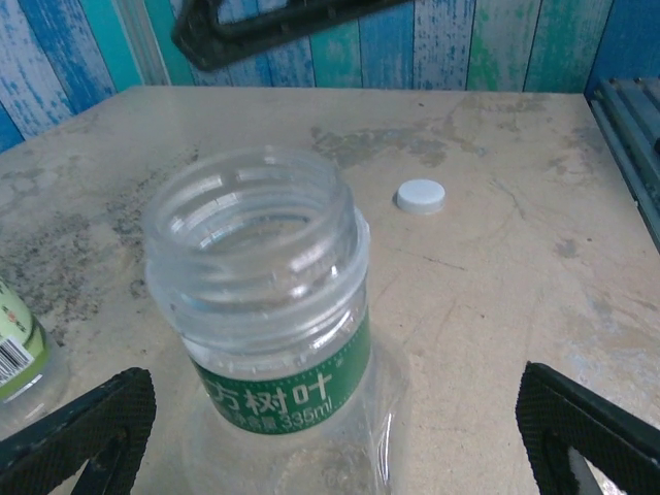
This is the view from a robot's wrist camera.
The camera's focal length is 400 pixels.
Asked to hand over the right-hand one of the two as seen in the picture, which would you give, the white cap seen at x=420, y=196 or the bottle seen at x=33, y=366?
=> The white cap.
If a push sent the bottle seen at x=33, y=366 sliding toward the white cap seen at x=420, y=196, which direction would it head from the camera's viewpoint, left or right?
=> Right.
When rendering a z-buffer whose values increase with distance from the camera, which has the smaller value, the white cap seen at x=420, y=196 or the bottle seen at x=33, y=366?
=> The bottle.
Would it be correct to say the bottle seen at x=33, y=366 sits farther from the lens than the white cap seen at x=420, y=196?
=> No.
